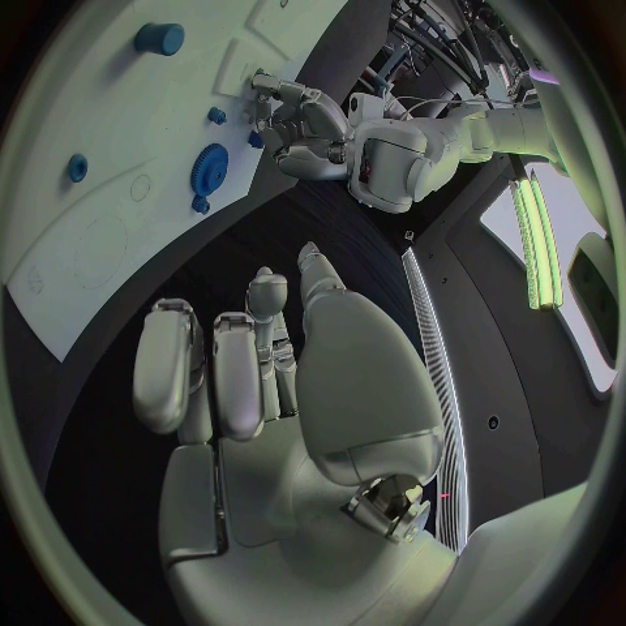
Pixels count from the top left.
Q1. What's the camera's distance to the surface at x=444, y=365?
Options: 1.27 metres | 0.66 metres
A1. 1.27 metres

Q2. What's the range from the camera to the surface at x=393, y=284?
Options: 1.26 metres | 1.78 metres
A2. 1.78 metres

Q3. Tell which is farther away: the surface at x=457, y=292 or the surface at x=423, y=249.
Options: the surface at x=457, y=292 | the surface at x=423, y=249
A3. the surface at x=423, y=249

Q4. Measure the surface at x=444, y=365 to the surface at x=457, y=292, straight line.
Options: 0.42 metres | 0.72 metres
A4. 0.72 metres

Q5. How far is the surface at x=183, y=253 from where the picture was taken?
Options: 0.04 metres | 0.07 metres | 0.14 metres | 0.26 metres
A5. 0.26 metres

